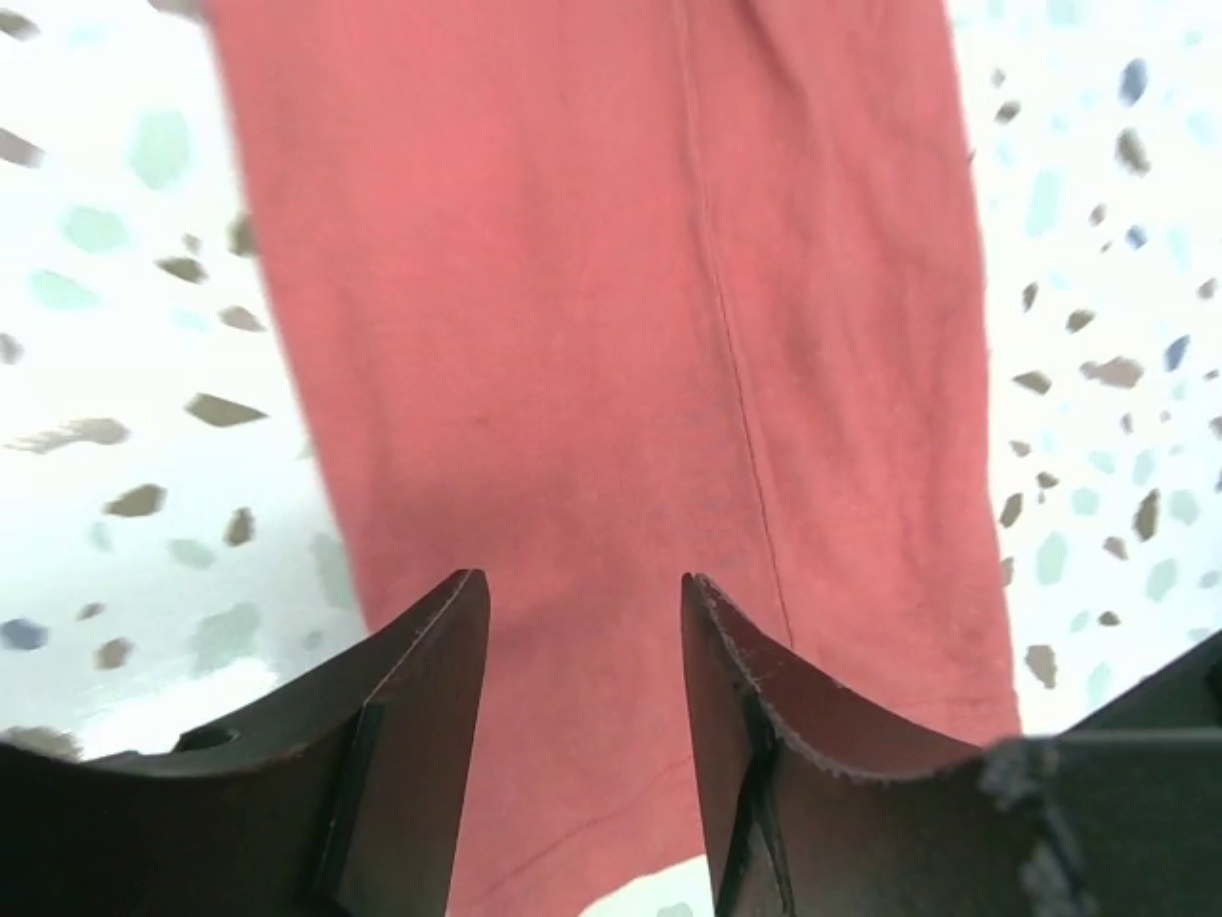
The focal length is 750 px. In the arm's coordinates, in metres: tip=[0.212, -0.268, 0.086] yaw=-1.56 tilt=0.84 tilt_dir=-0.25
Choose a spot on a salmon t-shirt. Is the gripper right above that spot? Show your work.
Salmon t-shirt: pixel (621, 268)
Spot straight below the gripper: (524, 538)
Gap right in the picture ~ 0.030 m
Gap up in the picture ~ 0.080 m
Picture right, in the arm's axes = (cos(yaw), sin(yaw)) = (cos(-1.56), sin(-1.56)) = (0.011, -1.000)
Picture up, in the arm's axes = (-sin(yaw), cos(yaw)) = (1.000, 0.011)
Move = gap right * picture right + gap up * picture up = 0.030 * (0.011, -1.000) + 0.080 * (1.000, 0.011) = (0.080, -0.029) m
Goal = tip + move = (0.212, -0.268) + (0.080, -0.029) = (0.292, -0.297) m
Distance to move = sqrt(0.080**2 + (-0.029)**2) = 0.085 m
Lined up (within 0.02 m)? 0.085 >= 0.02, so no
